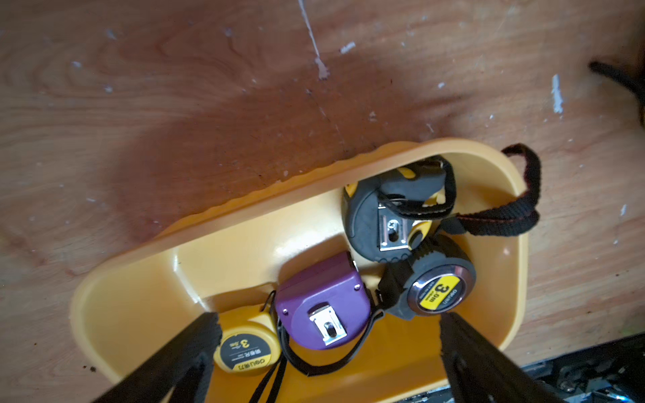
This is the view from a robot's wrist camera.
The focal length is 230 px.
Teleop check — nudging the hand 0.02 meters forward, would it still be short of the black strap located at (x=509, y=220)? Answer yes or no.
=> yes
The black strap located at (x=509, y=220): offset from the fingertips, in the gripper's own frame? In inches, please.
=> 3.8 inches to the right; 1.0 inches up; 1.5 inches forward
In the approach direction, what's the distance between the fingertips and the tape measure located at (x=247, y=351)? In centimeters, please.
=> 4.8 centimeters
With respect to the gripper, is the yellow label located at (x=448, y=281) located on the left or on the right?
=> right
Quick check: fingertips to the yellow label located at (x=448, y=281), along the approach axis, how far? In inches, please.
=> 2.2 inches
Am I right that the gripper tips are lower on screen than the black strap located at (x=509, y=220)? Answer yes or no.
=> yes
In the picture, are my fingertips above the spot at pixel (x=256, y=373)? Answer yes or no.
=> yes
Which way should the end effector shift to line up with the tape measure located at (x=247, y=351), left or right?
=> left
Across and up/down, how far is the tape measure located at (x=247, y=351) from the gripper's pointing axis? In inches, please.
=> 2.5 inches to the left; 3.9 inches down
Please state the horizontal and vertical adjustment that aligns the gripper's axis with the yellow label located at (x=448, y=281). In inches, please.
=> 3.5 inches to the right; 1.4 inches down
